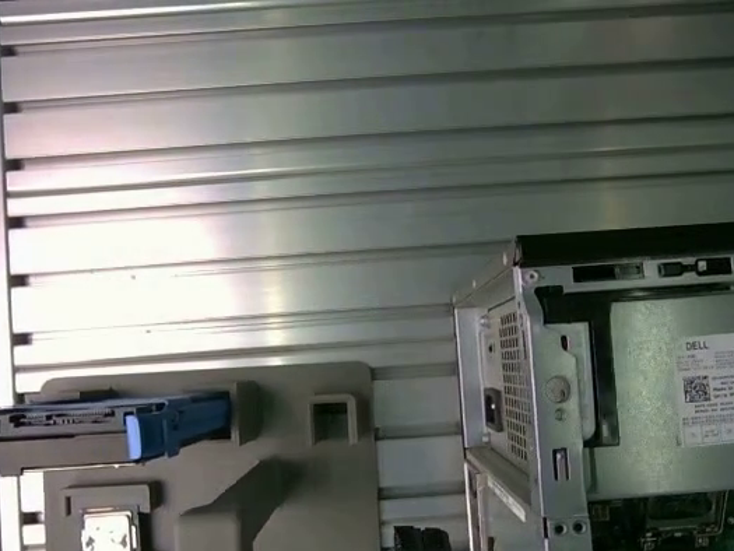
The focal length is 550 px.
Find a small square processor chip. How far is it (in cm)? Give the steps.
Pixel: (108, 539)
Endpoints: (81, 538), (136, 538)
Apparent size = 136 − 81 = 55 px
Real size ≈ 3.4 cm
Depth = focal length × real size ÷ apparent size = 550 × 3.4 ÷ 55 = 34.0 cm
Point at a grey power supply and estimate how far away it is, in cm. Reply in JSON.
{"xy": [717, 420], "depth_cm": 21.3}
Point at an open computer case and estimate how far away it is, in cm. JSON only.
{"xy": [529, 420], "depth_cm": 20.5}
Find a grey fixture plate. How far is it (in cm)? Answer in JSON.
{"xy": [346, 490], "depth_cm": 36.3}
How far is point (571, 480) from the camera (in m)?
0.197
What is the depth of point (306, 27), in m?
0.379
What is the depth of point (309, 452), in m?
0.363
